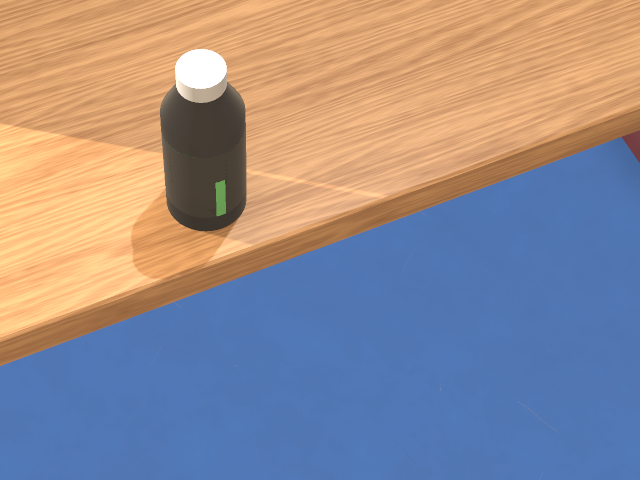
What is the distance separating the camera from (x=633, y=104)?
1.213 metres

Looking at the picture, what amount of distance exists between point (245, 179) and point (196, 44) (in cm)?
14.1

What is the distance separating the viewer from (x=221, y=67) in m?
1.054

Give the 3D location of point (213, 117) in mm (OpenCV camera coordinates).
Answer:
(-63, -72, 1064)

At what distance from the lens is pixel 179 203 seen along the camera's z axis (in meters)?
1.129

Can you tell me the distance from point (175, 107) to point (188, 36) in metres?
0.180

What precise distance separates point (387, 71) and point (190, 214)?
184 mm

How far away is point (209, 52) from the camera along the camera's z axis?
1.060 m

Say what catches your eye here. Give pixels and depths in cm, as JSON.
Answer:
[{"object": "bottle", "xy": [204, 144], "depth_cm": 107.1}]

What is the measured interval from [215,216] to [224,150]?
65mm

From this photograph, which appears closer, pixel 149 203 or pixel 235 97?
pixel 235 97

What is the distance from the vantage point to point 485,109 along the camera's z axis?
3.960 ft

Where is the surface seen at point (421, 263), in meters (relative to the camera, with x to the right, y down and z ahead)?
(0.110, 0.025, 1.961)

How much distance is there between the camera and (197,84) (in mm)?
1046

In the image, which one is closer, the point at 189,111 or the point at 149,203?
the point at 189,111

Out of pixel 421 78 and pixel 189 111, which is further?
pixel 421 78

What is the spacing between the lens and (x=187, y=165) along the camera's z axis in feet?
3.577

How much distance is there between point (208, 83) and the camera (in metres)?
1.047
